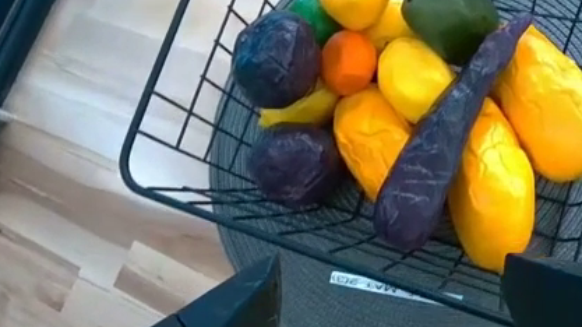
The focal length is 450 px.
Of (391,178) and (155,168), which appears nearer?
(391,178)

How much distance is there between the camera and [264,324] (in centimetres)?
9.0

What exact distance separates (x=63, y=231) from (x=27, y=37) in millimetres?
220

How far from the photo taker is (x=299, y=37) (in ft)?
0.966

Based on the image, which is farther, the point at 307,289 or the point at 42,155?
the point at 42,155

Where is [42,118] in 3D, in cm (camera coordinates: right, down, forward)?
(-24.9, -4.4, 49.7)

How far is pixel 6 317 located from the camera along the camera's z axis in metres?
0.448

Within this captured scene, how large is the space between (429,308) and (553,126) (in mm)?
150

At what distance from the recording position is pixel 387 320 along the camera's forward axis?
31.9 centimetres

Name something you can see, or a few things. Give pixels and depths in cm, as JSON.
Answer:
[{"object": "dark aubergine", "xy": [445, 126], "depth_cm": 25.3}]

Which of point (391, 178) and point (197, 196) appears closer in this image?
point (391, 178)

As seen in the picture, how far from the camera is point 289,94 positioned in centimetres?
30.4

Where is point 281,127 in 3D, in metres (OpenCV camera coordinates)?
(-0.005, -0.025, 0.326)

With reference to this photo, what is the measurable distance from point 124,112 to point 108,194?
81 mm

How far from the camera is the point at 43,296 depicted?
439 mm

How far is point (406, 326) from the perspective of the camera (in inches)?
12.32

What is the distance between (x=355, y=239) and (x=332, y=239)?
0.058 feet

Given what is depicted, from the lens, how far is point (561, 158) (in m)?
0.265
